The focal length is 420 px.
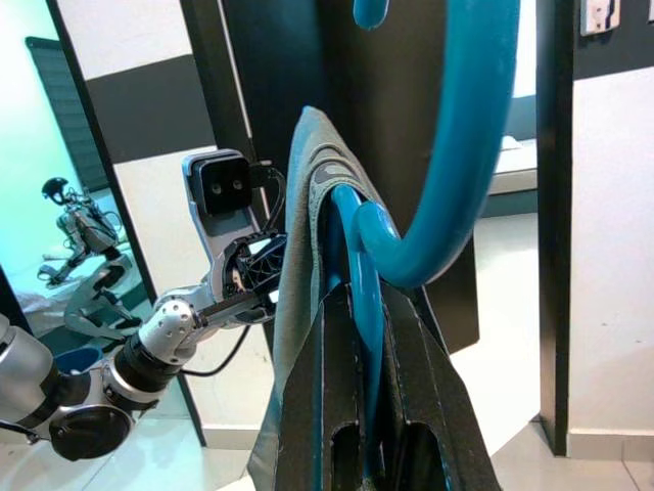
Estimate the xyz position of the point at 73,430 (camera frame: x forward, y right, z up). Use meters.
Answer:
(0.351, -0.215, -0.164)

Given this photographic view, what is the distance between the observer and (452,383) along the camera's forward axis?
0.068 m

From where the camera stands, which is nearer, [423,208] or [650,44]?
[423,208]

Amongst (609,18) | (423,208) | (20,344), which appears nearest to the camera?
(423,208)

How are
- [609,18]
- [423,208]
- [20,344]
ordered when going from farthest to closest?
[609,18]
[20,344]
[423,208]

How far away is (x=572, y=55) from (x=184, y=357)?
0.925 metres

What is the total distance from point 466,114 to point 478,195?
1.2 cm

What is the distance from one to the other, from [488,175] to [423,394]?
0.035 metres

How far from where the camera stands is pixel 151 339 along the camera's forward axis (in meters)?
0.363

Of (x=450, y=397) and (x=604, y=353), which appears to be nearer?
(x=450, y=397)

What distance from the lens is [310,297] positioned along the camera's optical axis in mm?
128

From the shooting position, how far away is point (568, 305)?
0.963m

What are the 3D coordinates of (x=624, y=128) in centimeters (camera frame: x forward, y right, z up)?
(85.7, 62.4, 22.8)

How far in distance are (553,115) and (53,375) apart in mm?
994

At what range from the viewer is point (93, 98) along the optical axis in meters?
1.070

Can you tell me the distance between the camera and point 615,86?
84.3cm

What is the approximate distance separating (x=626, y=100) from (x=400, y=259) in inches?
40.57

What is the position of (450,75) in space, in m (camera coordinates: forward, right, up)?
(0.062, 0.019, 0.024)

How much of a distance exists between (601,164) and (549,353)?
1.557 ft

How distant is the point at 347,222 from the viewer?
88mm

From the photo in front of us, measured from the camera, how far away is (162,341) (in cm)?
36.0

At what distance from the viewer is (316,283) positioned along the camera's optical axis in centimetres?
12.0
